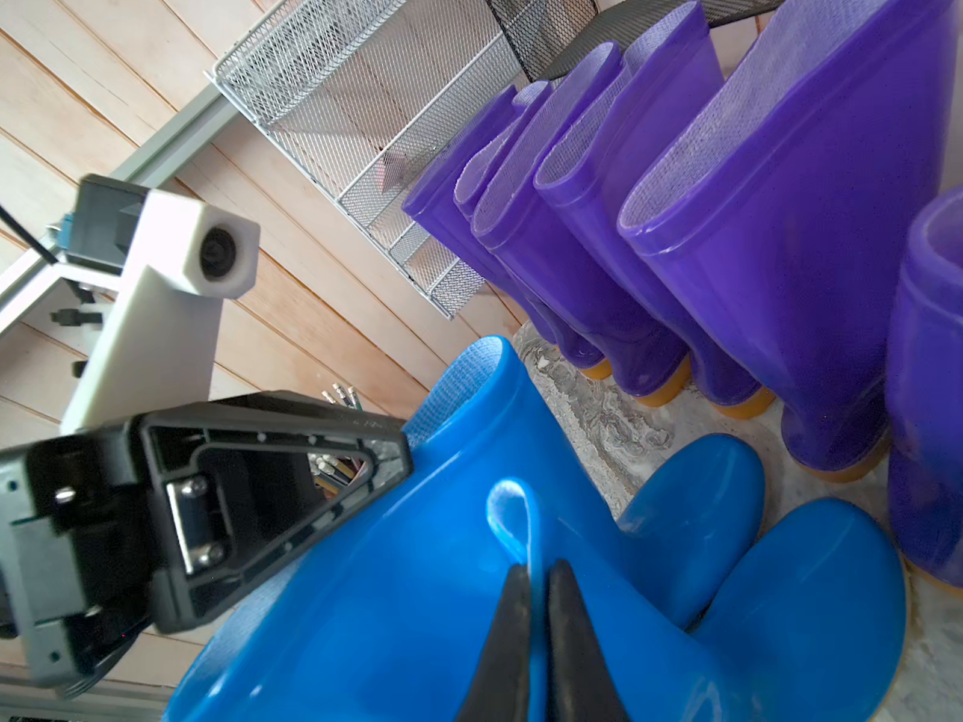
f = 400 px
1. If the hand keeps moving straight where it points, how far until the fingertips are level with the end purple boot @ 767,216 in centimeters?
10.1 cm.
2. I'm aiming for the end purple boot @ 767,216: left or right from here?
Right.
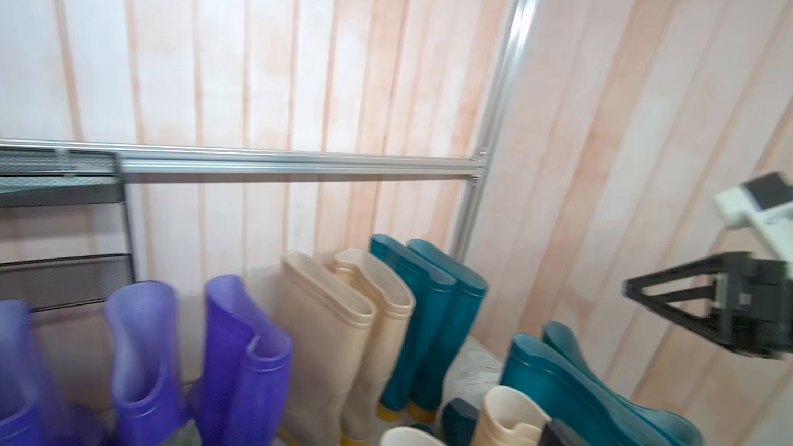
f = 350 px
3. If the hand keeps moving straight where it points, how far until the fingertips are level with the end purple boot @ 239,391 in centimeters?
17.7 cm.
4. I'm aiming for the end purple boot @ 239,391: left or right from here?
Left.
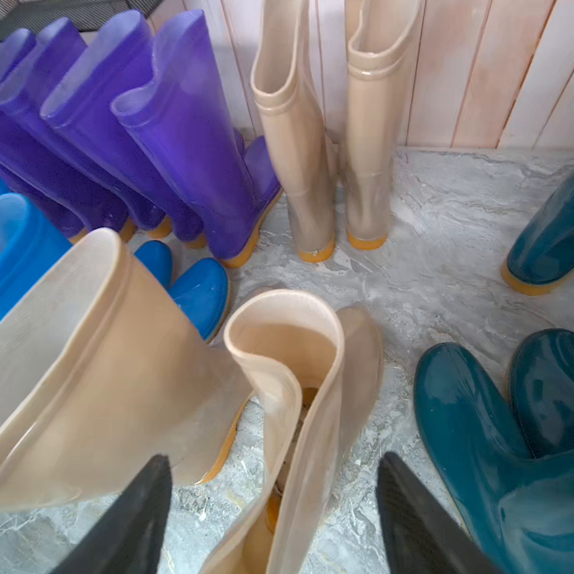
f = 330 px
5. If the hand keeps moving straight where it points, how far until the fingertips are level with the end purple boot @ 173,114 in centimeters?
27.3 cm.
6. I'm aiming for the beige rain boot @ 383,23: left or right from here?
Right.
